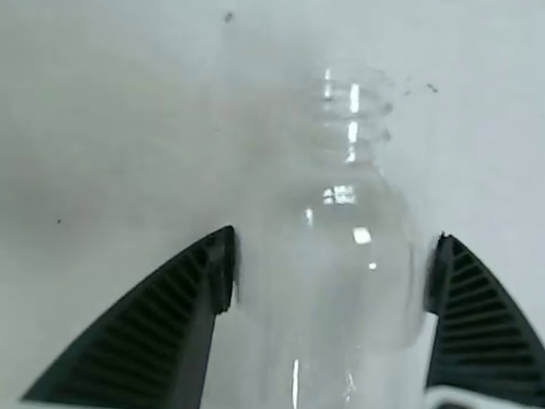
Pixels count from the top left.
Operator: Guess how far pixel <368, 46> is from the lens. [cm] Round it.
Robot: 13 centimetres.
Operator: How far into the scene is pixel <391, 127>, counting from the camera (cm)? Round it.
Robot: I'd estimate 13 centimetres.
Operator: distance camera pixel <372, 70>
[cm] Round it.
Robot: Approximately 13 centimetres.
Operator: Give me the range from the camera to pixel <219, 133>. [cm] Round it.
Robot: Roughly 13 centimetres from the viewpoint.
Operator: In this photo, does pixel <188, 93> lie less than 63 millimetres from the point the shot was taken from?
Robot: no
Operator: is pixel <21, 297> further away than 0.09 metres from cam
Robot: yes
